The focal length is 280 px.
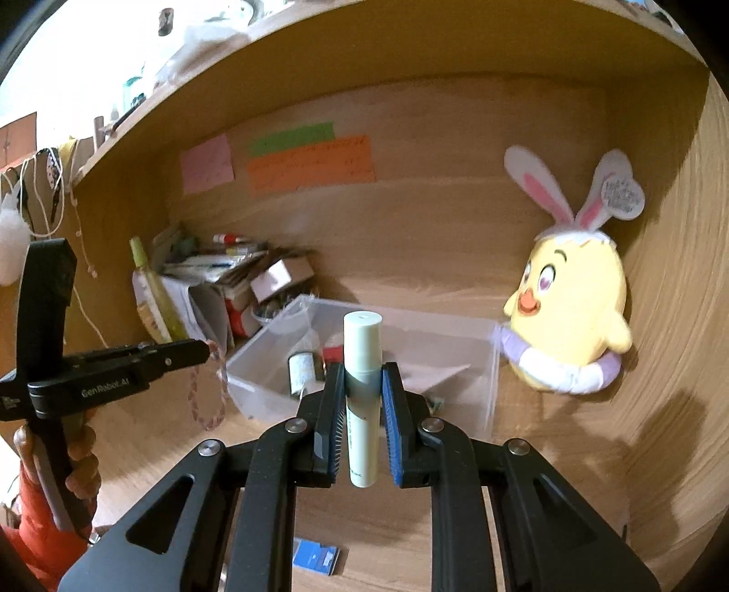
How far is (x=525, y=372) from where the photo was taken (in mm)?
223

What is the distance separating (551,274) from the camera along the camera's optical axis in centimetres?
22.3

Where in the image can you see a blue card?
(317, 556)

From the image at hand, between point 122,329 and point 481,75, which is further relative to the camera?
point 122,329

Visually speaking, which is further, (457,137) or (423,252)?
(423,252)

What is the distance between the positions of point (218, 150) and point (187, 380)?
15.05 inches

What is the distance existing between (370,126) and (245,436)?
40.5 cm

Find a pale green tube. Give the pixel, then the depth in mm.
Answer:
(361, 364), 113 mm

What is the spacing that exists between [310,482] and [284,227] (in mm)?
418

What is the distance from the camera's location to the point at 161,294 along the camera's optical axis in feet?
1.223

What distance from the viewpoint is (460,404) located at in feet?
0.919

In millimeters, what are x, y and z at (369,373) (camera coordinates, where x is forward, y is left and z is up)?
(114, -4, -29)

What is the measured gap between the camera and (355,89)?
0.285 m

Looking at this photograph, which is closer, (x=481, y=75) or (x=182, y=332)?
(x=481, y=75)

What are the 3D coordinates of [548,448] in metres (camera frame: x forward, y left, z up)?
(0.205, -0.188, -0.145)

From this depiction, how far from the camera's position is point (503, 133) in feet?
0.852

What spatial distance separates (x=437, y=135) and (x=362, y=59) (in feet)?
0.458

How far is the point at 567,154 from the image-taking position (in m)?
0.236

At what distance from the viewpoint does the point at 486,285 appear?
0.369m
